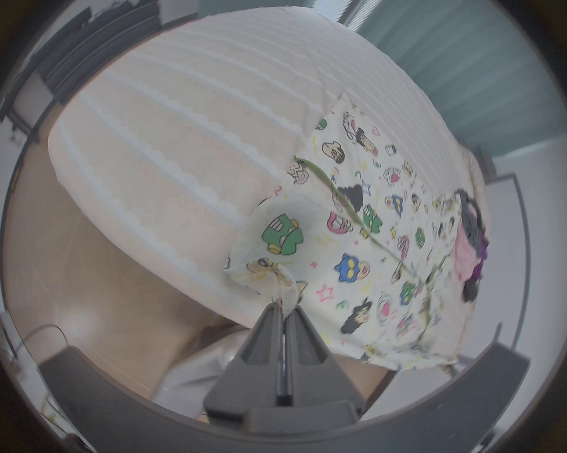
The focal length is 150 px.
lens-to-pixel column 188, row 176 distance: 160 mm.
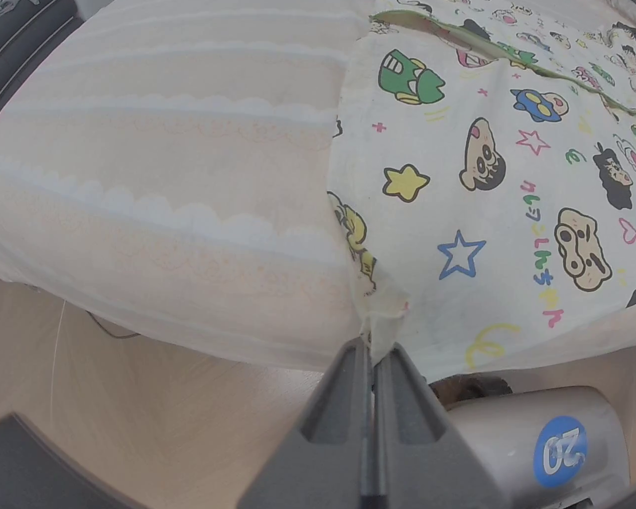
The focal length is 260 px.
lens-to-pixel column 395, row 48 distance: 162 mm.
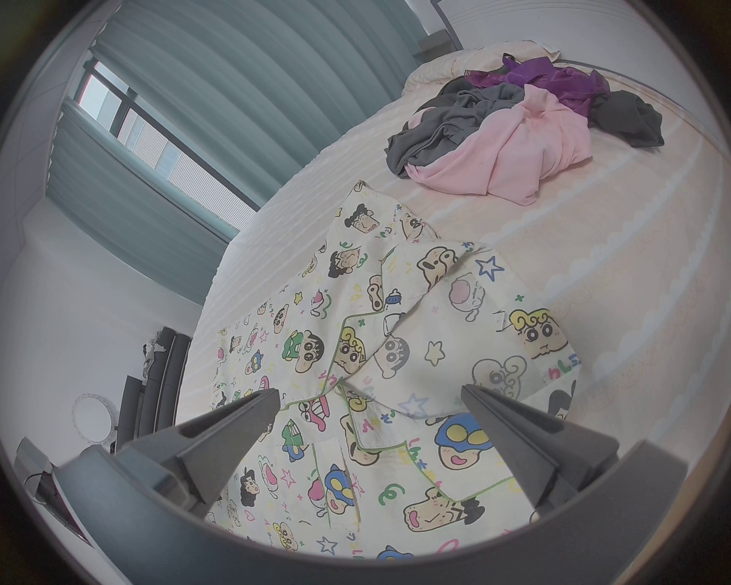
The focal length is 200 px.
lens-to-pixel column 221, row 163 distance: 1099 mm.
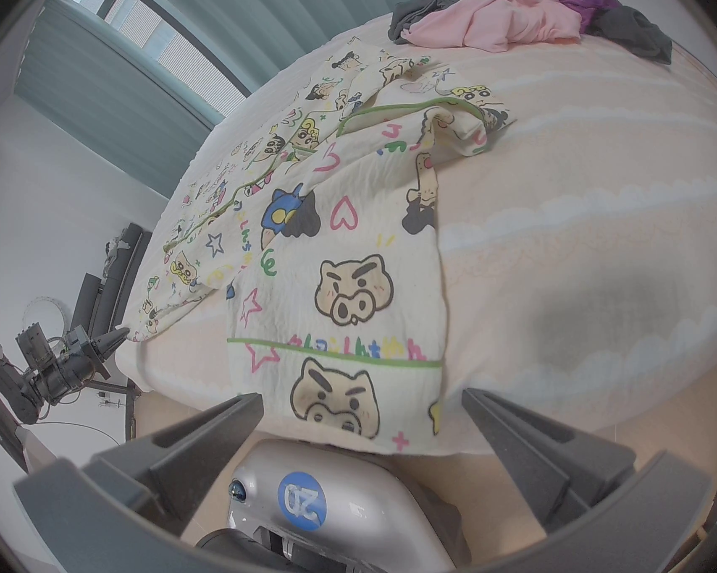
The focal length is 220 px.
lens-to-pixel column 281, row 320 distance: 131 mm.
